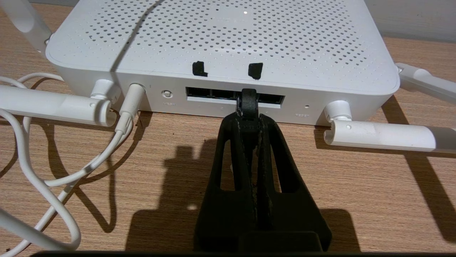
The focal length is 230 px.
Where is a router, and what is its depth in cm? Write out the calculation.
Location: (300, 50)
Opposite edges: (51, 62), (393, 62)
Apparent size = 393 - 51 = 342 px
Physical size: about 21.4 cm
Distance = focal length * physical size / apparent size = 230 * 21.4 / 342 = 14.4 cm
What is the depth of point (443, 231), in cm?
13.6
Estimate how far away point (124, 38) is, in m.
0.147
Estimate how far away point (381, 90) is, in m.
0.138
